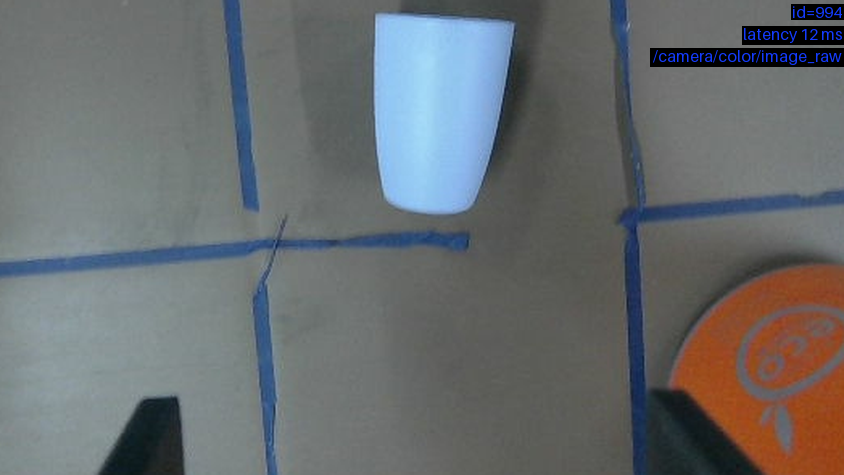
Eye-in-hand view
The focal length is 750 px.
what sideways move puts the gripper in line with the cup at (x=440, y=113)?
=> right 0.033 m
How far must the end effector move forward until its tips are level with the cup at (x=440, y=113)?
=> 0.245 m
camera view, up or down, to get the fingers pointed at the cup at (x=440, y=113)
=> up
